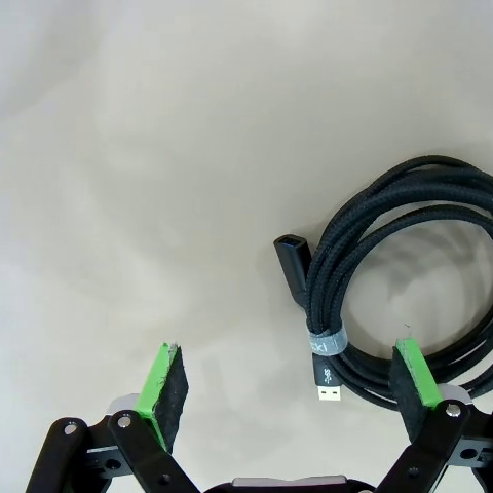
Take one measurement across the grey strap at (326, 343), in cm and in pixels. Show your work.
True size ≈ 1.6 cm
Endpoints: (312, 347), (346, 338)
Size in the image = √((346 - 312)² + (347 - 338)²) = 35 px
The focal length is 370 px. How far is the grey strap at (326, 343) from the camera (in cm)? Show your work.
Depth = focal length · true size / size in the image = 370 · 1.6 / 35 = 16.9 cm
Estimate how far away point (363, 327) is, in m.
0.186
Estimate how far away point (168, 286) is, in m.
0.177
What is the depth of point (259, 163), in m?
0.162
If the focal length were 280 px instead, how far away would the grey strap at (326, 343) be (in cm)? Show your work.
Depth = focal length · true size / size in the image = 280 · 1.6 / 35 = 12.8 cm
